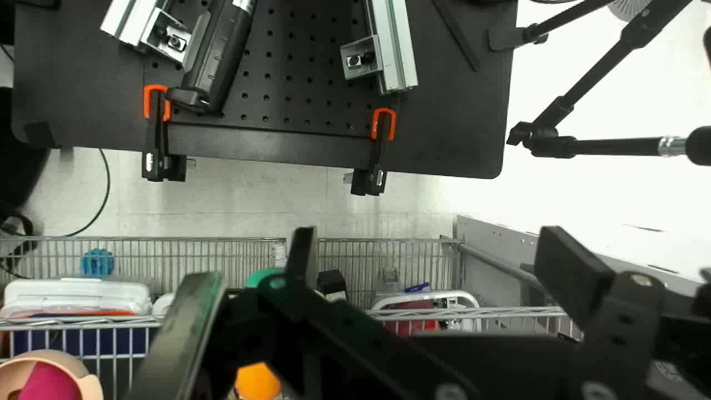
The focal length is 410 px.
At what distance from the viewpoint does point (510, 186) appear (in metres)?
1.335

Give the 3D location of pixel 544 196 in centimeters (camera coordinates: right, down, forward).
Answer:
(63.2, -1.0, 135.4)

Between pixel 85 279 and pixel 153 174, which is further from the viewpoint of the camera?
pixel 85 279

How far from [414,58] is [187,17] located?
0.886 ft

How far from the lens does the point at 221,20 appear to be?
0.449m

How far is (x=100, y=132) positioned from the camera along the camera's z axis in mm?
469

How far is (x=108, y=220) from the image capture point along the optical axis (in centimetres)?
116.6

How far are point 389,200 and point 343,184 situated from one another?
154mm

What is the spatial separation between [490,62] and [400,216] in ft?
2.581

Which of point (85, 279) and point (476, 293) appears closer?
point (85, 279)

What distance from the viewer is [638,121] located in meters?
1.381

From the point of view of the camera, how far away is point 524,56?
130.5 cm

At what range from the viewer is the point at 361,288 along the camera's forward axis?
1.224 m

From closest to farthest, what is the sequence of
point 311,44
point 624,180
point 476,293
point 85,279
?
point 311,44
point 85,279
point 476,293
point 624,180

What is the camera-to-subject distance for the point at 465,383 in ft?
0.235

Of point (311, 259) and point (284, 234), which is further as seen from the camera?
point (284, 234)

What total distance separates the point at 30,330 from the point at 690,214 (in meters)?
1.842

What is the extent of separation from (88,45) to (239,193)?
0.767 metres

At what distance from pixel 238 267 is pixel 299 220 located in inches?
8.74

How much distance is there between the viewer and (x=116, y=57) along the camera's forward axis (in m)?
0.464

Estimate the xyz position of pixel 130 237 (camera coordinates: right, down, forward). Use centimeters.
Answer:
(-62.3, 10.4, 113.3)

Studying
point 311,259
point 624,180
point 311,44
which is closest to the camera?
point 311,259

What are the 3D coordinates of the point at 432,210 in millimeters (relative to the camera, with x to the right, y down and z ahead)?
(248, 34, 1297)
